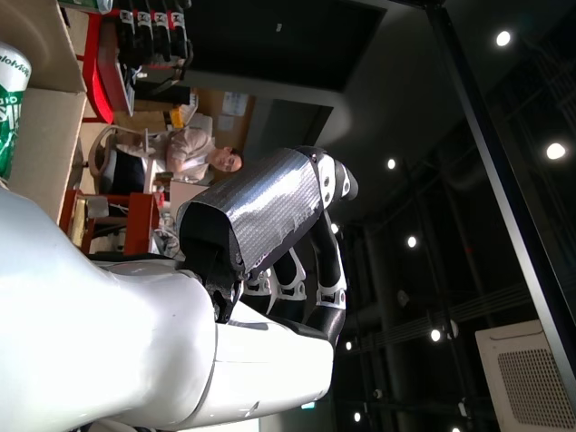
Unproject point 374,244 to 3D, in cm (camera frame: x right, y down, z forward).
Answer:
(129.8, 43.1, 541.7)

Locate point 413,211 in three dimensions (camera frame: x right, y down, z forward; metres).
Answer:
(1.613, -0.053, 4.625)

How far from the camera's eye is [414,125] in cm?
401.1

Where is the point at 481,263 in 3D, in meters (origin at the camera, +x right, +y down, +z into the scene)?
(1.928, 0.476, 3.555)

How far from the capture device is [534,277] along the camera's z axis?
54.8cm

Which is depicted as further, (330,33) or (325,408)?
(325,408)

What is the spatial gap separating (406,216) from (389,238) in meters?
0.464

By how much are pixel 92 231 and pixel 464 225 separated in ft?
11.611

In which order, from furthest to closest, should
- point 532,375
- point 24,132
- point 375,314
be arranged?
point 375,314
point 532,375
point 24,132

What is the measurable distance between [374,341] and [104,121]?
4643 millimetres

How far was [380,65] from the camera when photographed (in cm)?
329.5

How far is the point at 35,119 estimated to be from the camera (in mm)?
392

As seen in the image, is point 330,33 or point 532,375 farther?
point 330,33

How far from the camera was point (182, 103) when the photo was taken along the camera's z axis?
11.728ft

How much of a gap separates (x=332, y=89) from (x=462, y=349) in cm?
297.8

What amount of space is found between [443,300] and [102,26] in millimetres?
3935

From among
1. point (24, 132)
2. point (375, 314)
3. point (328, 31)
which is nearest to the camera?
point (24, 132)

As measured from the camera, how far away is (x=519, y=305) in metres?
3.120

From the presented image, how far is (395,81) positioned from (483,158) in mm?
3096

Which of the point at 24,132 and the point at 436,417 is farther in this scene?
the point at 436,417

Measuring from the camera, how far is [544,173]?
2.969 m

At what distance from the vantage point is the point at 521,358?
262.0 centimetres

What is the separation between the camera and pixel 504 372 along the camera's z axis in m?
2.740
